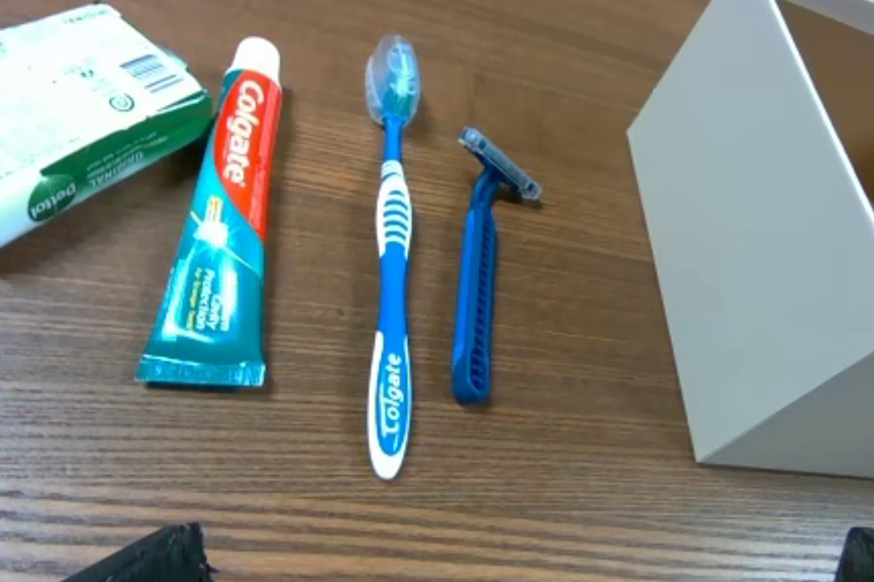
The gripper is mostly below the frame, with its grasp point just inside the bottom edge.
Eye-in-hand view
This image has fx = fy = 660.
Query: How far is the green packet seen at column 21, row 120 from the end of the gripper fingers?
Result: The gap between the jaw tips and the green packet seen at column 21, row 120 is about 19.7 cm.
